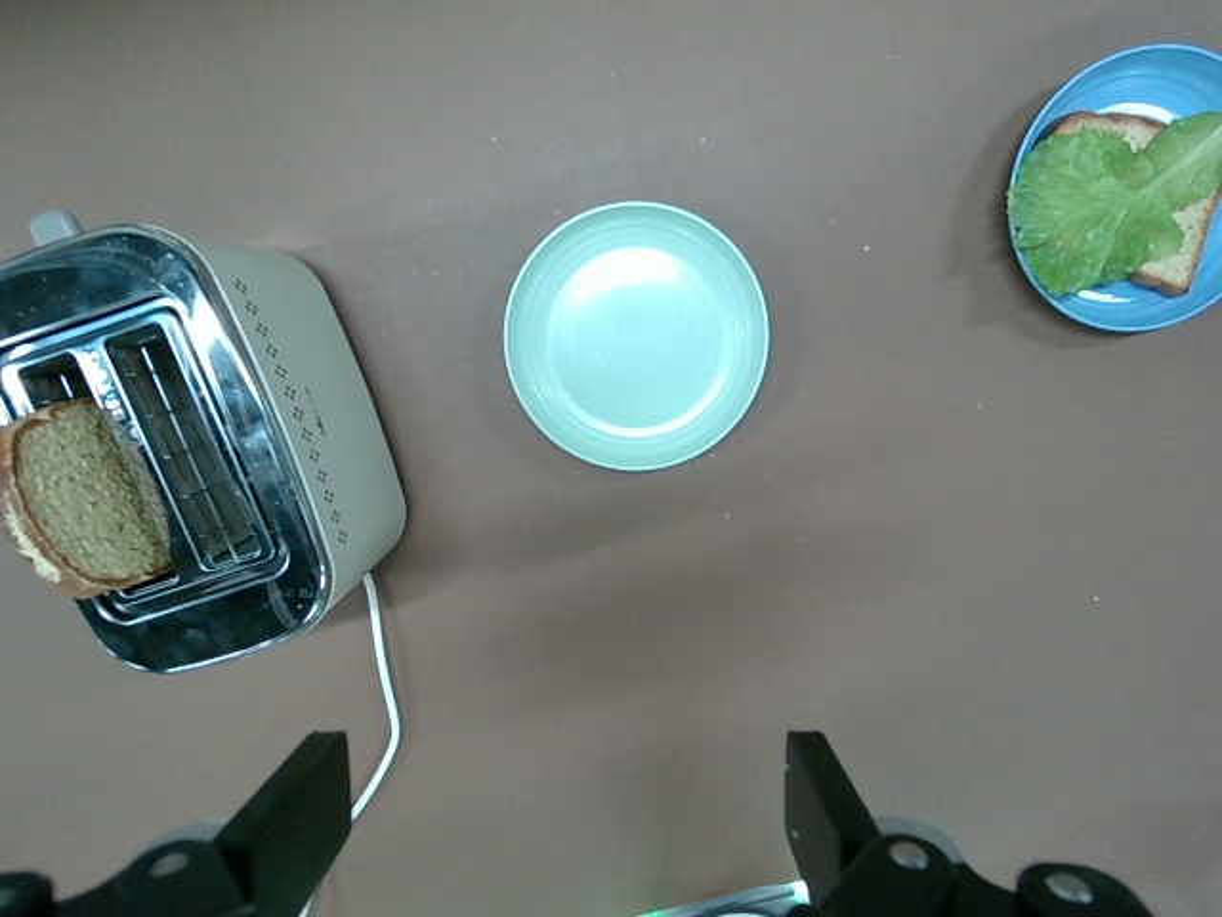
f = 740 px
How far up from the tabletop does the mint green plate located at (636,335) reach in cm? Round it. 2 cm.
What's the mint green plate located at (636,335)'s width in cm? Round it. 20 cm.
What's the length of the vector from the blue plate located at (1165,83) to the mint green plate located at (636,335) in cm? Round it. 43 cm.
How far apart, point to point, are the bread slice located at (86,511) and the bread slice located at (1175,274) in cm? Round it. 74 cm.
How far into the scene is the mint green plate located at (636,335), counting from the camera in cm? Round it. 57 cm.
